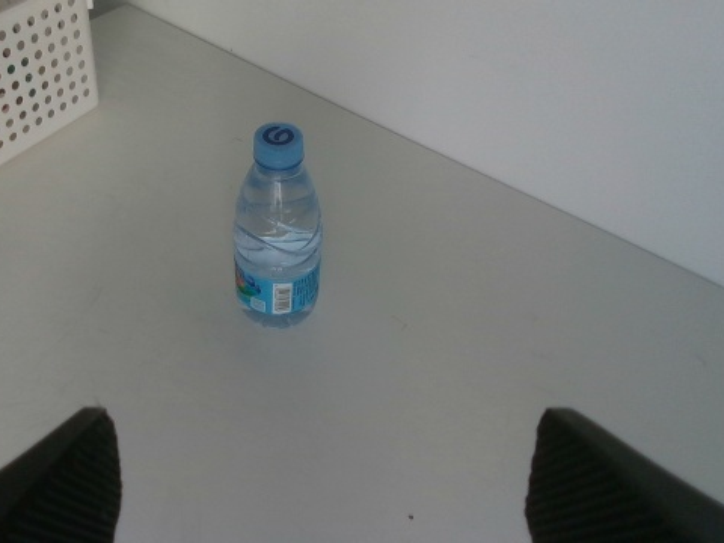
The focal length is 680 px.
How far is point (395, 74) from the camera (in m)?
0.662
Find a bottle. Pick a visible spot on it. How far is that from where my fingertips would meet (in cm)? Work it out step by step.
Where the fingertips would meet: at (330, 452), depth ≈ 11.9 cm
Bottle: at (278, 227), depth ≈ 44.7 cm
Forward = object depth - fingertip depth = 44.7 - 11.9 = 32.8 cm
Right of the fingertips ≈ -1.6 cm
Down from the fingertips ≈ -6.1 cm
Total distance = sqrt(forward^2 + right^2 + down^2) = sqrt(32.8^2 + (-1.6)^2 + (-6.1)^2) = 33.4 cm
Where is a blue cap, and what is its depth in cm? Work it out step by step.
Location: (278, 142)
Edges: (254, 146), (302, 146)
Size in the image = 302 - 254 = 48 px
True size ≈ 3.0 cm
Depth = focal length * true size / size in the image = 680 * 3.0 / 48 = 42.5 cm
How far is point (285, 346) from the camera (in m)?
0.525
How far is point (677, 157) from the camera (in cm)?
53.8
